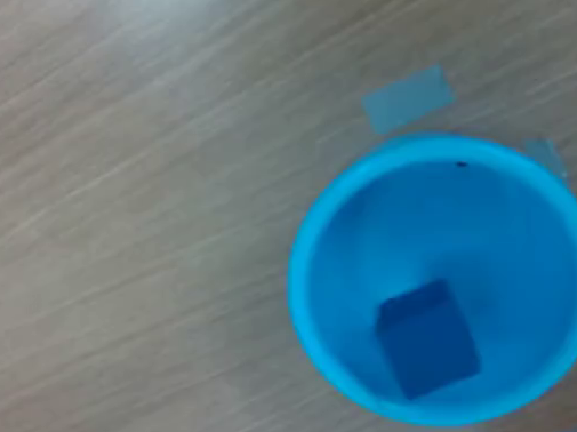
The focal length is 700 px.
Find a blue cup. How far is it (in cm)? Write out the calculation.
Pixel: (302, 287)
Edges: (444, 134), (444, 425)
Apparent size = 425 - 134 = 291 px
Actual size ≈ 10.0 cm
Depth = focal length × actual size / apparent size = 700 × 10.0 / 291 = 24.1 cm
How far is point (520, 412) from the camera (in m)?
0.321
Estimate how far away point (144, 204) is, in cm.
29.8
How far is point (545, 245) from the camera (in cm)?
25.2
